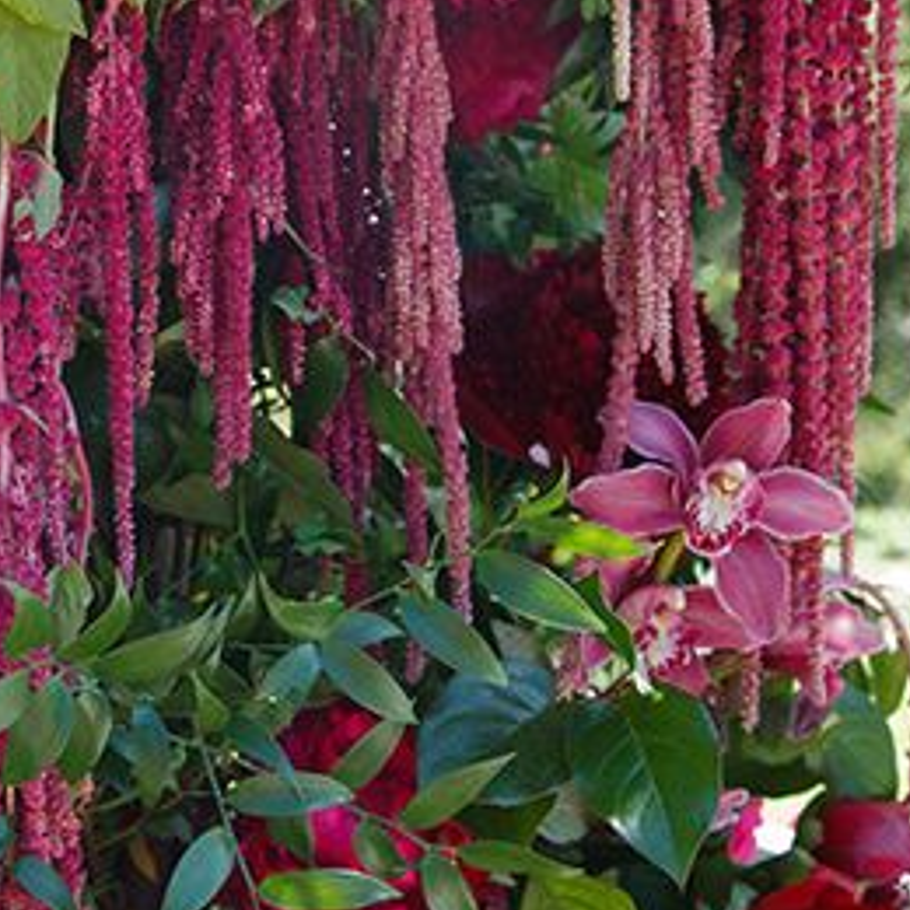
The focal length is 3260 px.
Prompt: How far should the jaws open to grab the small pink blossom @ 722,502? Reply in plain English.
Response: The small pink blossom @ 722,502 is roughly 69 mm across.

